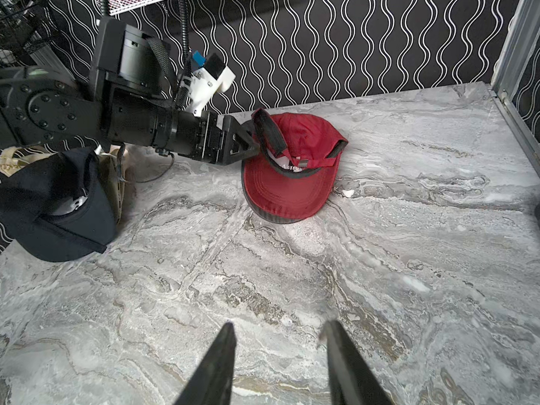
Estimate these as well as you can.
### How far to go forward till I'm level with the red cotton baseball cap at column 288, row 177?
About 37.9 cm along the axis.

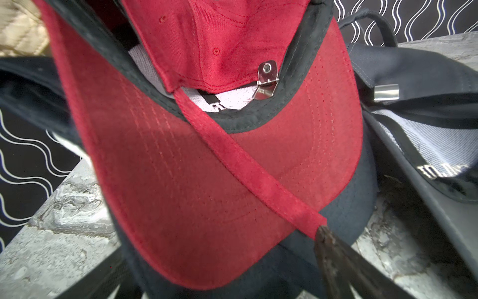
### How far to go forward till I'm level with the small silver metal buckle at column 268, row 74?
About 7.6 cm along the axis.

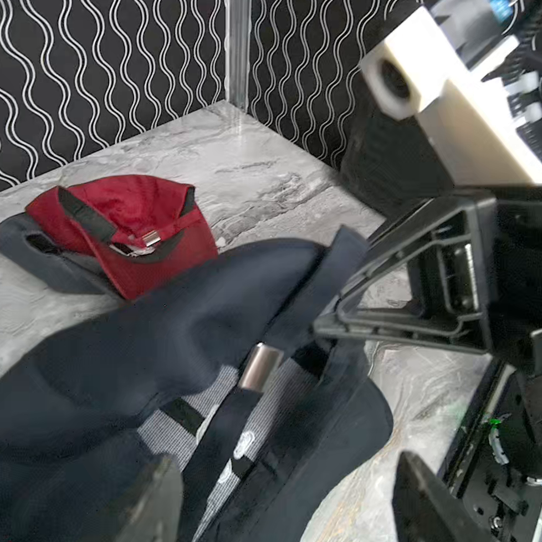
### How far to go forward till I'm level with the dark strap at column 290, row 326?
About 7.6 cm along the axis.

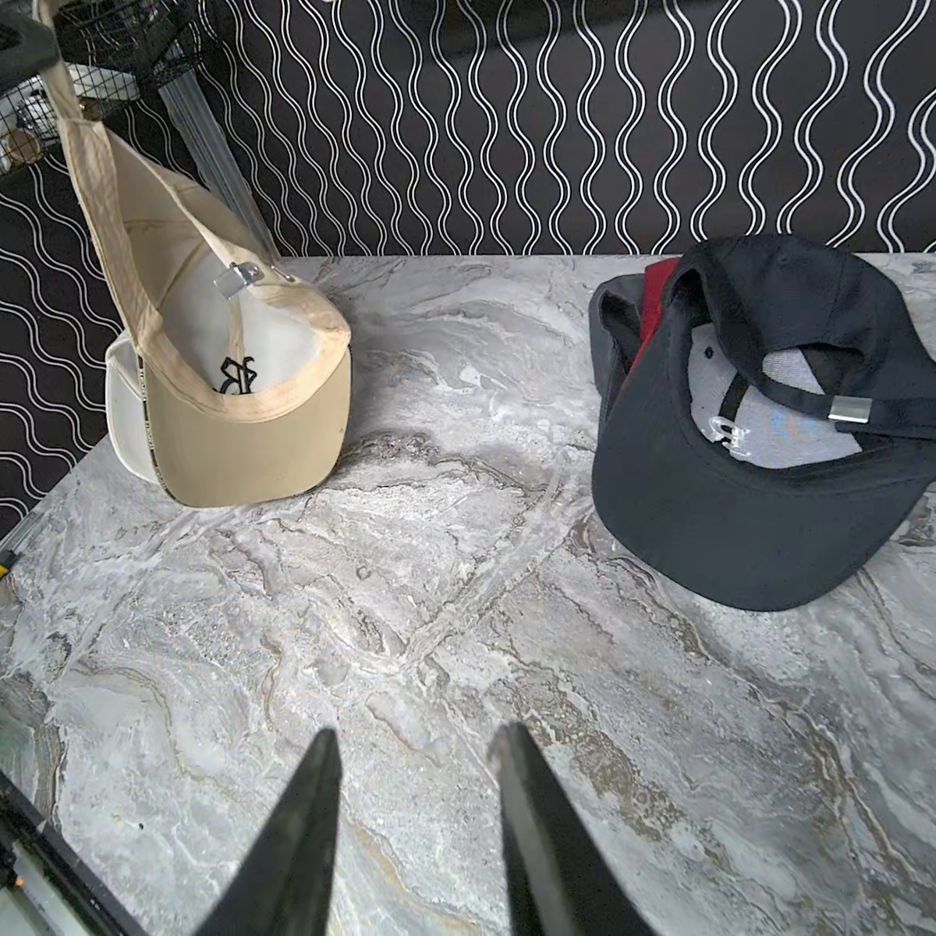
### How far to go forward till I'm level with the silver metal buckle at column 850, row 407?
About 25.9 cm along the axis.

